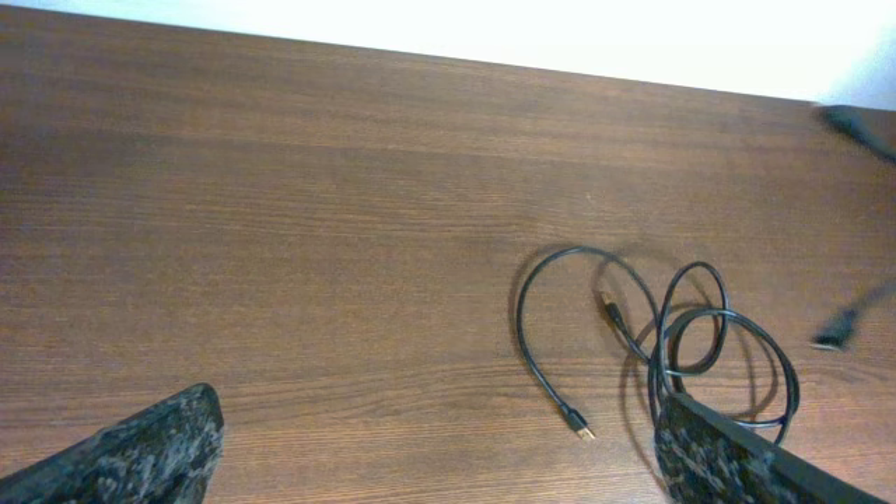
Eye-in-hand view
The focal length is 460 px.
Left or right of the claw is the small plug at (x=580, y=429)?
right
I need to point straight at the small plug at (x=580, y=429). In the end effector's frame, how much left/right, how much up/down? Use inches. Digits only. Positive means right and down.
(4.8, 10.2)
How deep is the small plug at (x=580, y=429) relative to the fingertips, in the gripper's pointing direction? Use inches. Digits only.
9.2
